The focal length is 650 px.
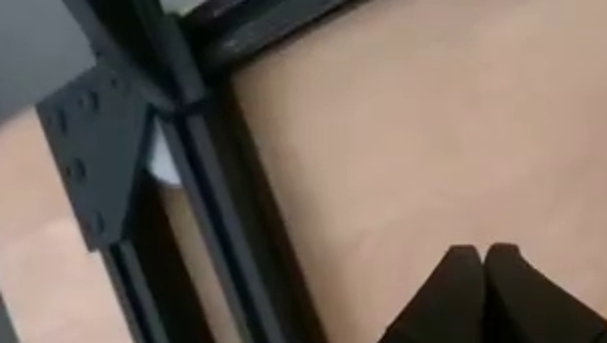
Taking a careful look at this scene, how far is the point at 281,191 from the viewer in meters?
0.224

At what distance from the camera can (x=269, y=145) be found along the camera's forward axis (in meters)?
0.223

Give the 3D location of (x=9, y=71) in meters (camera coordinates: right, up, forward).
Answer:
(-0.692, 0.240, 1.696)

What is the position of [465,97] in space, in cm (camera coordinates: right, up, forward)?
(4.5, 2.1, 17.8)

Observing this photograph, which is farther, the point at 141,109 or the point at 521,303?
the point at 141,109

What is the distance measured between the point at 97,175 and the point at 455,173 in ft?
0.411

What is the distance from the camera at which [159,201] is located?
24.8cm

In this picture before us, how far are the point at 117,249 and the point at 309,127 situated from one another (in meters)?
0.087

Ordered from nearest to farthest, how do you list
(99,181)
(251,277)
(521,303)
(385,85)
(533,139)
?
(521,303), (533,139), (385,85), (251,277), (99,181)

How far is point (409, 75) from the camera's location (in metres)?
0.187

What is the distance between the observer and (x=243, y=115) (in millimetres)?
227

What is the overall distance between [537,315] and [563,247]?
103mm

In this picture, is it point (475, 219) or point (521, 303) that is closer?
point (521, 303)

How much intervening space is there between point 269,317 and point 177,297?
0.047 metres

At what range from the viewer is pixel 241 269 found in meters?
0.217

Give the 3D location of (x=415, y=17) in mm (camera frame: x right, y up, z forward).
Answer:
(32, 44, 182)

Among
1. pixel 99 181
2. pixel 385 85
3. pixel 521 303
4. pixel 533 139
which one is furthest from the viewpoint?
pixel 99 181

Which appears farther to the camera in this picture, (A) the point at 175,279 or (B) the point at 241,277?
(A) the point at 175,279

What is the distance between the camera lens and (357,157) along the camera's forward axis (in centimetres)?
20.3

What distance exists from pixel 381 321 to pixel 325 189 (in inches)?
1.83

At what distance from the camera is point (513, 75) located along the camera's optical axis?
16.8cm

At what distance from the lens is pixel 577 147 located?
0.161m

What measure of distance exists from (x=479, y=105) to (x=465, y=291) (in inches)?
3.99
